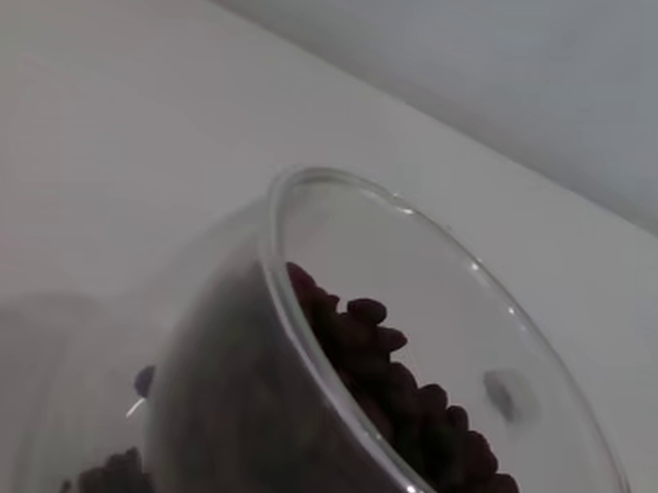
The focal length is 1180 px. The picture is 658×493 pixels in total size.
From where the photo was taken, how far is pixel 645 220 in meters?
0.738

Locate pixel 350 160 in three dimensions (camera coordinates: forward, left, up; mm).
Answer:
(457, -8, 34)

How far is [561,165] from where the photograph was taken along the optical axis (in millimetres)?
661

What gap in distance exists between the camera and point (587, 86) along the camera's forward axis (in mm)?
610

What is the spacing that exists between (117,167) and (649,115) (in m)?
0.401

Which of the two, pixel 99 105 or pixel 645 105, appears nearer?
pixel 99 105

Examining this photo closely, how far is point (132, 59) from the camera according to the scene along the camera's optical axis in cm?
38.1

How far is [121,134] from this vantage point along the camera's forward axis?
344 millimetres

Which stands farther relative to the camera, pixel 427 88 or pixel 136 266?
pixel 427 88

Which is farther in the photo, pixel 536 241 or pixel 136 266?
pixel 536 241

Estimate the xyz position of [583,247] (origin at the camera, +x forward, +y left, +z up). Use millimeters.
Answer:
(613, -133, -1)

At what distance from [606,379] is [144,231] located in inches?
10.28

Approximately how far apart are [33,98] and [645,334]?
370mm

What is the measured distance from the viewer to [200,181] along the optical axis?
1.178ft

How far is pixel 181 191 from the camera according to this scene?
34.8 cm

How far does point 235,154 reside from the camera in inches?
15.34

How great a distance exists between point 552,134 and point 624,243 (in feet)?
0.299

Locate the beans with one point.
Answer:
[416,410]
